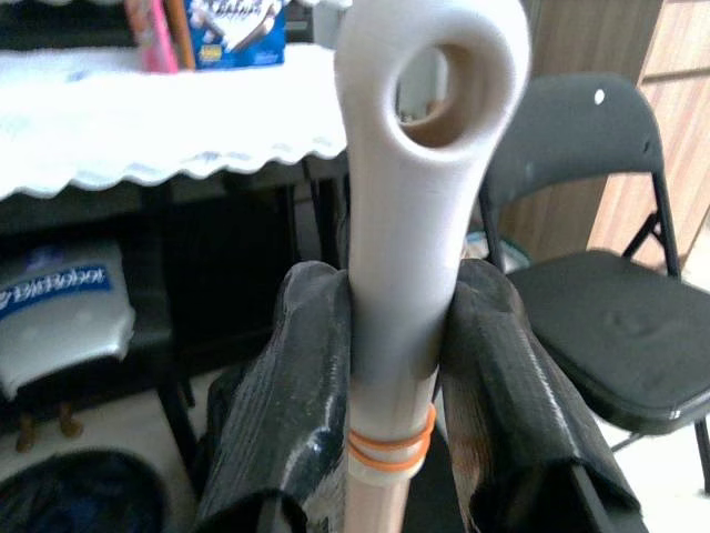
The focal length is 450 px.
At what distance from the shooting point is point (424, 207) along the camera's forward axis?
0.07m

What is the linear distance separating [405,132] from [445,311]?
0.03 meters

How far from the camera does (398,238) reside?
7.2cm

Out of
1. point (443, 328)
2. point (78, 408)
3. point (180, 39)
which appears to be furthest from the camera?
point (78, 408)

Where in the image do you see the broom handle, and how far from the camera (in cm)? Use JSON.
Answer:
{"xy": [416, 222], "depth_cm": 7.0}

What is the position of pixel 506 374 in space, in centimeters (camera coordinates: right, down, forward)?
(2.1, 1.5, 6.3)

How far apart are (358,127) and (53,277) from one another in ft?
2.19

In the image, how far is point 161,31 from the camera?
20.59 inches

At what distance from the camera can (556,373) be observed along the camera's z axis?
2.52 inches

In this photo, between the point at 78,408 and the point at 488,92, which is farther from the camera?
the point at 78,408

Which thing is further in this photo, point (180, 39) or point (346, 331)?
point (180, 39)

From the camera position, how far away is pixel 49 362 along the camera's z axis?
51.4cm

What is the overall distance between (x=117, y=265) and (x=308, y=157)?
1.059 feet

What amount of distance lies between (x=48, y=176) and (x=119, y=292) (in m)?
0.18

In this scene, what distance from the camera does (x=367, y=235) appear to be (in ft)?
0.24

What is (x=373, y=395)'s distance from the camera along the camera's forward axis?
9.6cm

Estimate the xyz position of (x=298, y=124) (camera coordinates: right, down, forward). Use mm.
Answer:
(-78, -182, 590)

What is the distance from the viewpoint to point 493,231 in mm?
693
